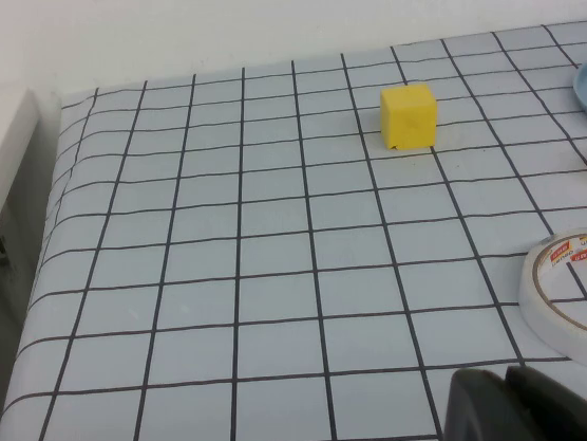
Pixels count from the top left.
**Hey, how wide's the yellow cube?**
4 cm

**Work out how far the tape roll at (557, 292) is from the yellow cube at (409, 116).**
18 cm

